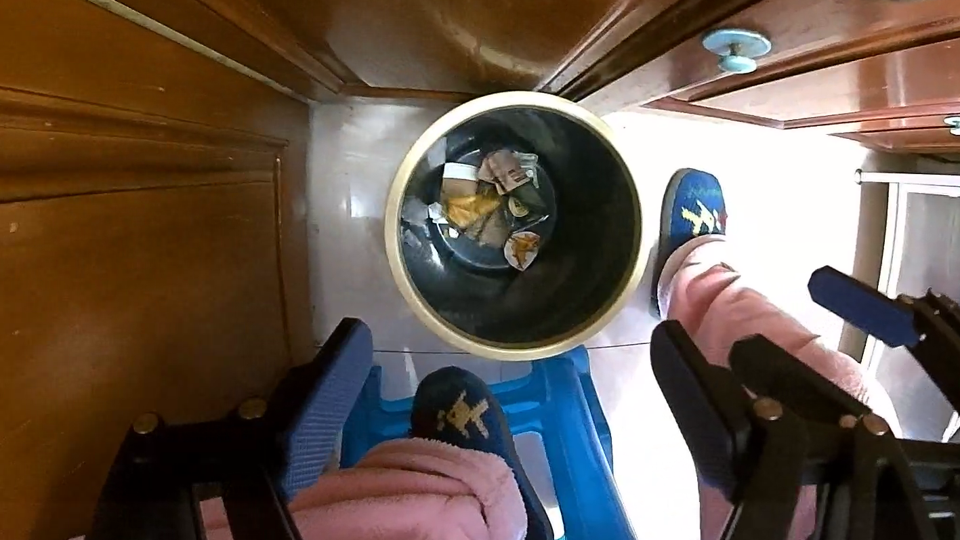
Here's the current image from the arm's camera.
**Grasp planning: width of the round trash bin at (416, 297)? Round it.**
~23 cm

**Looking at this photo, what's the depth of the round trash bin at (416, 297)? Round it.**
~35 cm

